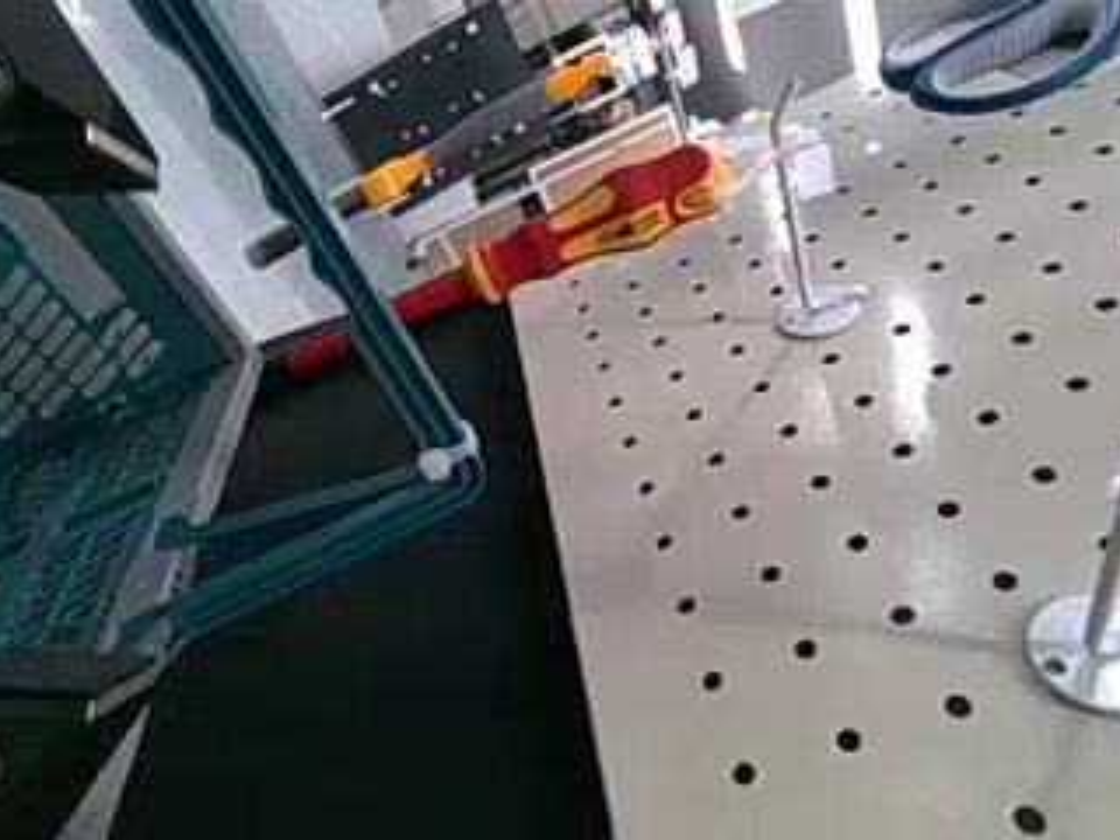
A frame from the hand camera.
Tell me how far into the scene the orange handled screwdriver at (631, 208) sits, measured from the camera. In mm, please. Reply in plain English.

I'd estimate 262 mm.

